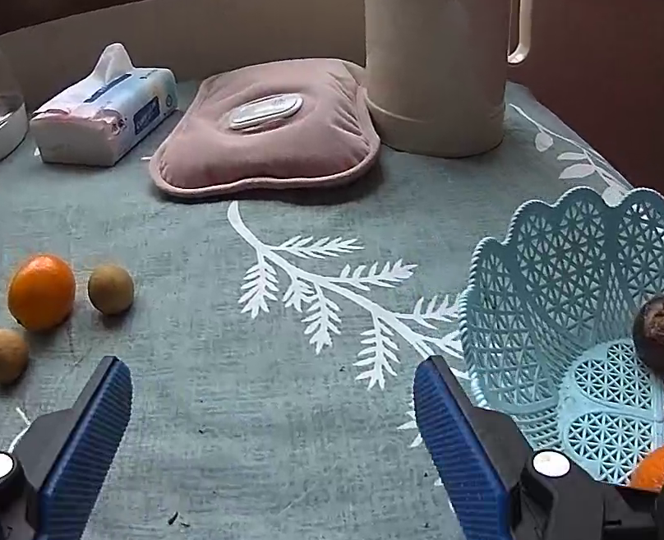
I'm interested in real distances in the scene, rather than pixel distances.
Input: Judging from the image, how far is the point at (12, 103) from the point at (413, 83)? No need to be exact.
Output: About 41 cm
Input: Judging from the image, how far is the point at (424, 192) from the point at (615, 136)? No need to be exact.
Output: About 57 cm
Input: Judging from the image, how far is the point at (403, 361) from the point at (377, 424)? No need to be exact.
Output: About 4 cm
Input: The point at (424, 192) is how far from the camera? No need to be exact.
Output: About 34 cm
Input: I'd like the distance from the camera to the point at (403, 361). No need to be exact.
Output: About 23 cm
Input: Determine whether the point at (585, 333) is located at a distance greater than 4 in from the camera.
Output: Yes
